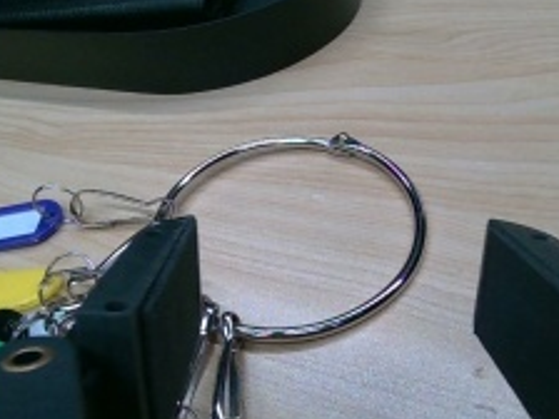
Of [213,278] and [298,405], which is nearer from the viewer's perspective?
[298,405]

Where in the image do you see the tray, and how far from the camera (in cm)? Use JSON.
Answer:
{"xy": [143, 63], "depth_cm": 24.0}

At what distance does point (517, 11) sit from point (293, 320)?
0.184 meters

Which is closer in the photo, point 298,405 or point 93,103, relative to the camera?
point 298,405

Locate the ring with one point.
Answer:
(418, 228)

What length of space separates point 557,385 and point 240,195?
0.428 ft

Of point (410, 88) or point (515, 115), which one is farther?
point (410, 88)

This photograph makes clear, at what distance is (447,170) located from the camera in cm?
18.0

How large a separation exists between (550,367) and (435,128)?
13.3 centimetres

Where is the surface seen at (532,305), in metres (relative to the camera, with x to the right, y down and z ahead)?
(0.039, 0.015, 0.082)

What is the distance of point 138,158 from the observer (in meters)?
0.218

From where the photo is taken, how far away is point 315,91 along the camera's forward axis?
0.228m

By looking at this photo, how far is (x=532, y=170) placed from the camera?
0.567 ft

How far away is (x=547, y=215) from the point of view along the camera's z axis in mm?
159

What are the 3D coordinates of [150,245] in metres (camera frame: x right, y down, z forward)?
(-0.021, 0.006, 0.090)

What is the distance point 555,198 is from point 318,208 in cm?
7.3

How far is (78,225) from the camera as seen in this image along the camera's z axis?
0.639ft

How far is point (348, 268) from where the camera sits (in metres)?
0.159

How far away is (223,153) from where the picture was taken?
0.203 metres
